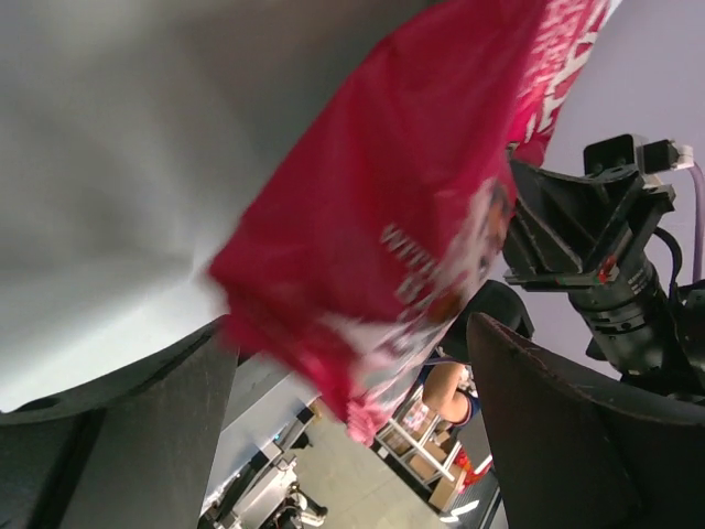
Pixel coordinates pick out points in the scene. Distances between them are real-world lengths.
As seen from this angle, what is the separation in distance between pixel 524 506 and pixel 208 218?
11.9 centimetres

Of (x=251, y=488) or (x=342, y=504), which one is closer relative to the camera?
(x=251, y=488)

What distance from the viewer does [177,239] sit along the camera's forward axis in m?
0.134

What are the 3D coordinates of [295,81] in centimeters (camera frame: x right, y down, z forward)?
(-1.7, -5.2, 12.5)

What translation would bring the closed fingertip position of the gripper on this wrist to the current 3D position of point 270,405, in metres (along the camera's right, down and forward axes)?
(-0.095, 0.147, 0.337)

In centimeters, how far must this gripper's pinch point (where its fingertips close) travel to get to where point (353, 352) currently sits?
3.9

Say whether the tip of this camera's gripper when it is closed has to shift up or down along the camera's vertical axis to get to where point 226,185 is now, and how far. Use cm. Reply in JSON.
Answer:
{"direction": "up", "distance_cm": 4.1}

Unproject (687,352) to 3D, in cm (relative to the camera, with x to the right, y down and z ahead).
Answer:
(22.1, 6.1, 27.9)

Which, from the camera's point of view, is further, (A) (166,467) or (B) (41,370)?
(B) (41,370)

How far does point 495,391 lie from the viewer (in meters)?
0.117

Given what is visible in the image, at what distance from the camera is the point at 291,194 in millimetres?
99

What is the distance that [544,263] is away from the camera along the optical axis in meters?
0.260

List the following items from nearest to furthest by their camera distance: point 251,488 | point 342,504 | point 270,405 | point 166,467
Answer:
point 166,467, point 270,405, point 251,488, point 342,504

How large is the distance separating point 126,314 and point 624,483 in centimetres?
14.0

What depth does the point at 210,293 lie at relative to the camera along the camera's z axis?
17.8 centimetres

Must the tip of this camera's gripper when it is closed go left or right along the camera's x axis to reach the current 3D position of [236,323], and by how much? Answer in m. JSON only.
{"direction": "left", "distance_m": 0.028}

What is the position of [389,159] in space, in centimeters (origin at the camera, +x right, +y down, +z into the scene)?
(0.8, -2.4, 10.1)

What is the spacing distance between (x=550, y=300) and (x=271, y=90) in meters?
0.701

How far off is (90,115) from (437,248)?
0.080 meters

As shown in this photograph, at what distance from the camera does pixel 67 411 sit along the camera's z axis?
0.215 ft

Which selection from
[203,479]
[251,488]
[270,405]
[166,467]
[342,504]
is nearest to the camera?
[166,467]

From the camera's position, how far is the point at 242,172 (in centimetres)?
13.6

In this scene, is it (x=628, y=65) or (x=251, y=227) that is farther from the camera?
(x=628, y=65)

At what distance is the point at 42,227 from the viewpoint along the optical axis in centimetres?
9.2

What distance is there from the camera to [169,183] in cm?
11.3

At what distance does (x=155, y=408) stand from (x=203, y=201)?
2.59 inches
